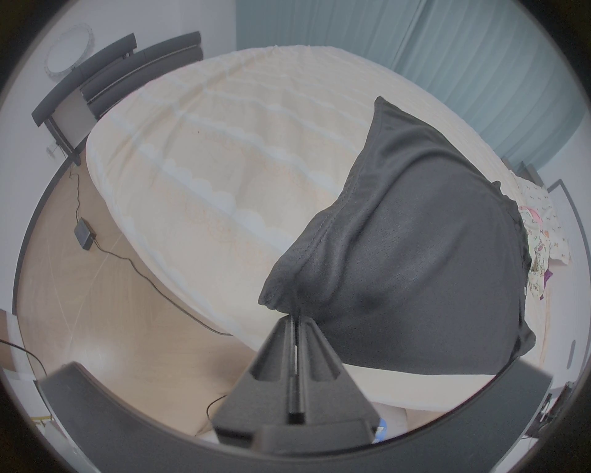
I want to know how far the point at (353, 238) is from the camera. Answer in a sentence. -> Judging by eye, the point at (353, 238) is 4.7 in from the camera.
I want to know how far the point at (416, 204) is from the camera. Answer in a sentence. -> Judging by eye, the point at (416, 204) is 5.5 in from the camera.
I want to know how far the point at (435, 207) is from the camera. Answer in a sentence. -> Judging by eye, the point at (435, 207) is 5.6 in from the camera.
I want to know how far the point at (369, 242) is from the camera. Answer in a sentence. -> Judging by eye, the point at (369, 242) is 4.7 in from the camera.
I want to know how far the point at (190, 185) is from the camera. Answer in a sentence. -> Judging by eye, the point at (190, 185) is 4.9 in from the camera.
